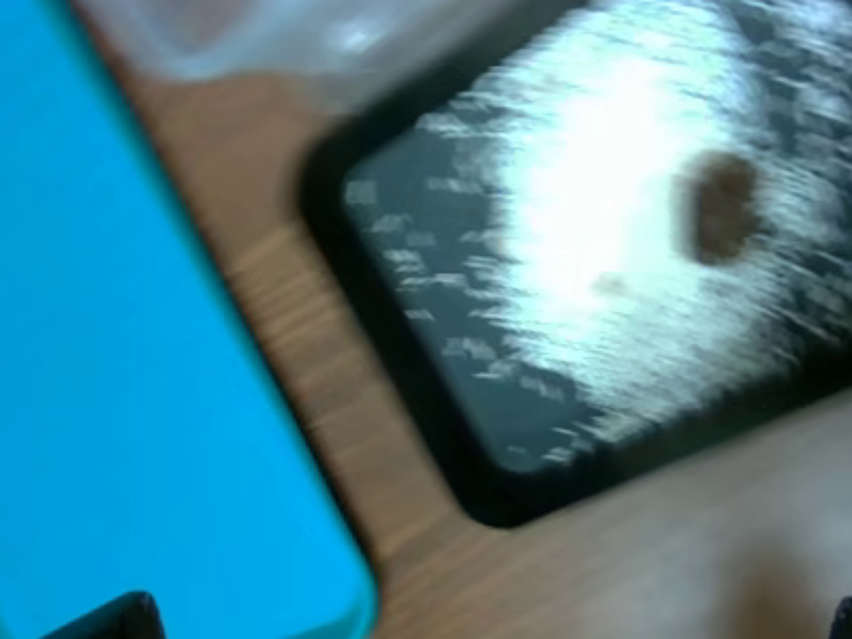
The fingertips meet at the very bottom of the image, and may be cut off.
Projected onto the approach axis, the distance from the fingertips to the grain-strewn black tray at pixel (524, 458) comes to 223 millimetres.
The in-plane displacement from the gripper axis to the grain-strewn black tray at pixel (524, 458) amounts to 15 millimetres to the right and 106 millimetres down.
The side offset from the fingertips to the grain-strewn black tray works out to 15 millimetres to the right.
